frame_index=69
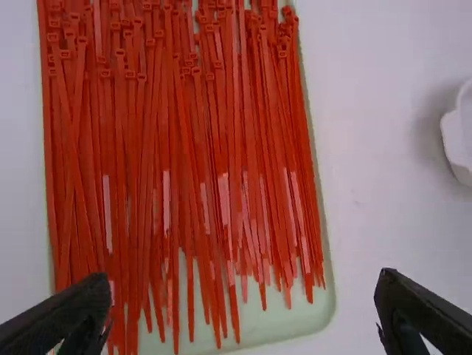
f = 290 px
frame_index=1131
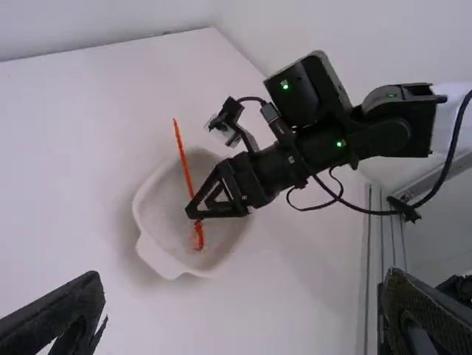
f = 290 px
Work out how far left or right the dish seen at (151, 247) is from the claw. 98 mm to the left
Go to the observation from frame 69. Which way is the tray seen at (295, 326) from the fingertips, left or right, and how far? 53 mm to the right
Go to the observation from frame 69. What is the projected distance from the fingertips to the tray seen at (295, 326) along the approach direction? 126 mm
